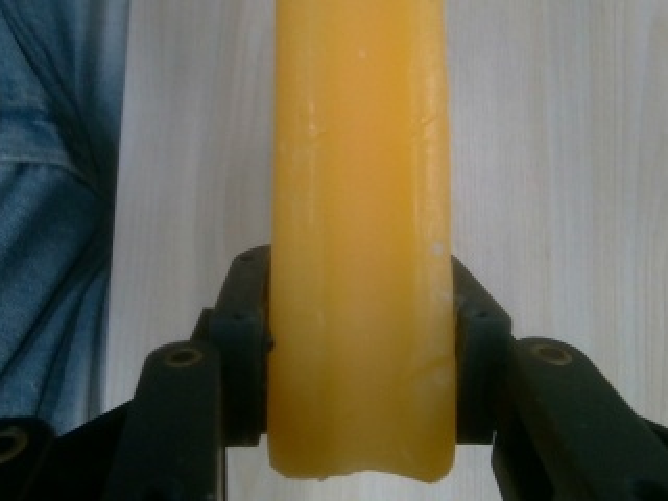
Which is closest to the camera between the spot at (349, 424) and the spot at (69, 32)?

the spot at (349, 424)

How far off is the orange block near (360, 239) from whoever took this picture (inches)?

3.1 inches

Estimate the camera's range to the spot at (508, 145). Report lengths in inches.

8.1 inches

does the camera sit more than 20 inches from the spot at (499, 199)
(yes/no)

no

